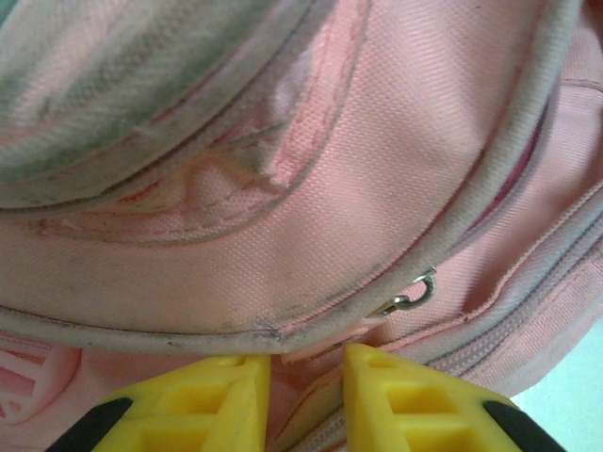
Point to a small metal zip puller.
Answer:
(414, 292)

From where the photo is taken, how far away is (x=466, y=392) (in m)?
0.068

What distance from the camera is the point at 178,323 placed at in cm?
7.9

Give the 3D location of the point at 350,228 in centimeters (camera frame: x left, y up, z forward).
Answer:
(-1.0, 0.0, 7.4)

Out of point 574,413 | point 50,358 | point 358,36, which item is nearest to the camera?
point 358,36

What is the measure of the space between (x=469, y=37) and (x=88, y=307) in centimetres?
9.2

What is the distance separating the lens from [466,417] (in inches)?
2.38

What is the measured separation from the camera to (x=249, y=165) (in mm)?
67

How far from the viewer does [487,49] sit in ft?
0.227

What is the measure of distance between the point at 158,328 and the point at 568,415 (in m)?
0.151

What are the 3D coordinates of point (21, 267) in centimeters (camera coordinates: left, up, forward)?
(5.5, -0.8, 7.3)

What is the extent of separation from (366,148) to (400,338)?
0.164 ft

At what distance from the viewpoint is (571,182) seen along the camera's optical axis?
3.81 inches

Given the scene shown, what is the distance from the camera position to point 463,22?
6.8 centimetres

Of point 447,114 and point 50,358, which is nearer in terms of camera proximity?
point 447,114

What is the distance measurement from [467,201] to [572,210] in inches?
1.71

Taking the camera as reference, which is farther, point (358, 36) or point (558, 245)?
point (558, 245)

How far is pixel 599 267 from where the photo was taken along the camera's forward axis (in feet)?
0.319
